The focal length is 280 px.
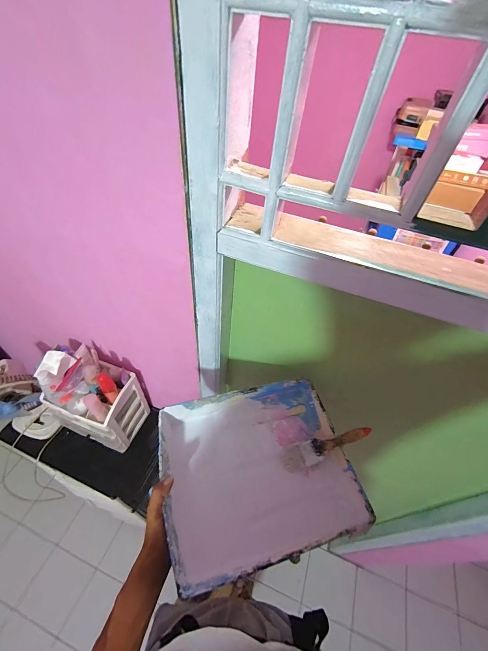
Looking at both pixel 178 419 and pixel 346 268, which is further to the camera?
pixel 178 419

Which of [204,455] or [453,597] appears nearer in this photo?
[204,455]

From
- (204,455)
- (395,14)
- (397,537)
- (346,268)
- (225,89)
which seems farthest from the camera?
(397,537)

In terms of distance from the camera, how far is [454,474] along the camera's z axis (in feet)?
3.102

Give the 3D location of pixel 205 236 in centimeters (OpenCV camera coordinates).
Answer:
(-6.2, -14.3, 45.1)

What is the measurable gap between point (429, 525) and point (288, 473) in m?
0.913

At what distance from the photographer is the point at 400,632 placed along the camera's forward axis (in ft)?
5.550

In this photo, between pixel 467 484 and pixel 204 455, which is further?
pixel 467 484

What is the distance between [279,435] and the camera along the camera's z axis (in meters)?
0.585

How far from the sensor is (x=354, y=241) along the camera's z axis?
42.5 centimetres

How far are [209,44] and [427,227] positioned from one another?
0.309m

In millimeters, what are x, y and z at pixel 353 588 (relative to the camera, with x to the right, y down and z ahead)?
(704, 1693, 1801)

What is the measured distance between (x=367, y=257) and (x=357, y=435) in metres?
0.351

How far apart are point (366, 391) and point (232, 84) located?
2.372 feet

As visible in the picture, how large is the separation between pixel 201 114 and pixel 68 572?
2.536 metres

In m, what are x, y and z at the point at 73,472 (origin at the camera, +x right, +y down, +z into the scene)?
(-0.602, 0.520, 0.989)

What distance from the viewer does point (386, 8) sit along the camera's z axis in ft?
0.763

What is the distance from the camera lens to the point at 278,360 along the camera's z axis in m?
0.772

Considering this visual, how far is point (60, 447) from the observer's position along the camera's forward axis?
997 millimetres

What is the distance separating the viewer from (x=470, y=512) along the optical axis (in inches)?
34.78

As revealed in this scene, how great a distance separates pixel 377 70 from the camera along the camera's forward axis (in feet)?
0.846

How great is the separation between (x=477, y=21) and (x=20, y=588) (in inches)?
114.59

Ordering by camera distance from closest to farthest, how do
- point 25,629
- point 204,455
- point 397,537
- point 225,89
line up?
point 225,89
point 204,455
point 397,537
point 25,629
